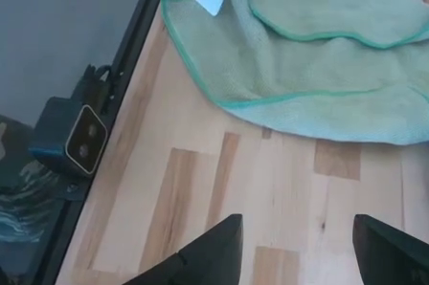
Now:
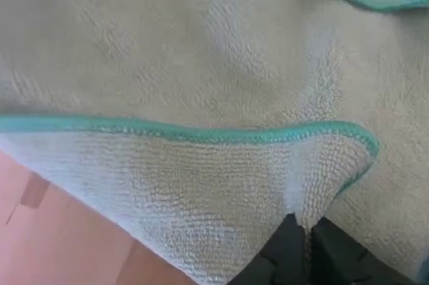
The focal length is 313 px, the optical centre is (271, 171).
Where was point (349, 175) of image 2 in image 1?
[396, 105]
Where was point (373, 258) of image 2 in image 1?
on the gripper
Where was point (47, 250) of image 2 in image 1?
[281, 156]
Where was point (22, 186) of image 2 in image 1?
[261, 133]
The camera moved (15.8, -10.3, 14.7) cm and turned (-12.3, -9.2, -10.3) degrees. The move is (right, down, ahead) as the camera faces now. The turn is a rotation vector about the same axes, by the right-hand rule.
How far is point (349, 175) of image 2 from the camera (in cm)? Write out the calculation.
In image 1: (396, 105)
Lens distortion: small
Without the rotation = (396, 105) rotated by (12.3, 9.2, 10.3) degrees = (488, 54)
Disparity in x = 488 - 349 = 139 px
Pixels from centre = 488 - 271 = 217 px
Depth = (focal length * move right - pixels from centre * move ahead) / disparity = (313 * 15.8 - 217 * 14.7) / 139 = (4945.4 - 3189.9) / 139 = 1755.5 / 139 = 12.6 cm
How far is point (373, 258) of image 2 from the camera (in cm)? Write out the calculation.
In image 1: it moves with the camera, so can't triangulate
Depth: about 7.2 cm
